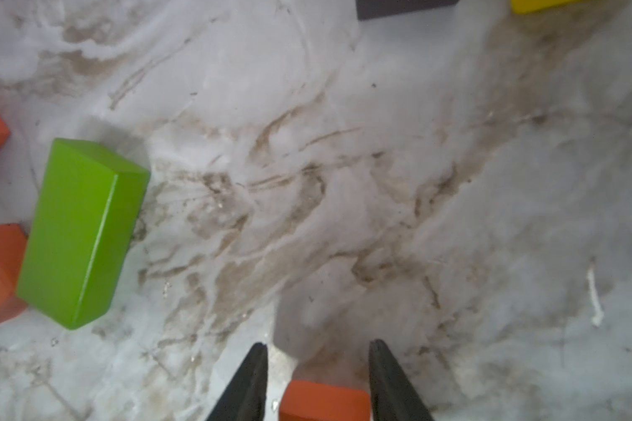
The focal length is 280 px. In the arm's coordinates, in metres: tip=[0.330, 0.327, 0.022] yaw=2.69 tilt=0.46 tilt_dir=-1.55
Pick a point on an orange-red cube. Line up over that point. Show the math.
Orange-red cube: pixel (324, 413)
Where the gripper would land: (324, 349)
Gap right in the picture ~ 0.004 m
Gap up in the picture ~ -0.007 m
Picture right, in the arm's axes = (cos(yaw), sin(yaw)) = (cos(2.69), sin(2.69)) = (-0.900, 0.436)
Picture up, in the arm's axes = (-sin(yaw), cos(yaw)) = (-0.436, -0.900)
Move = gap right * picture right + gap up * picture up = 0.004 * (-0.900, 0.436) + (-0.007) * (-0.436, -0.900) = (-0.001, 0.008) m
Goal = tip + move = (0.330, 0.327) + (-0.001, 0.008) = (0.329, 0.335) m
Distance to move = sqrt((-0.001)**2 + 0.008**2) = 0.008 m
Lined up already (within 0.02 m)? 0.008 < 0.02, so yes
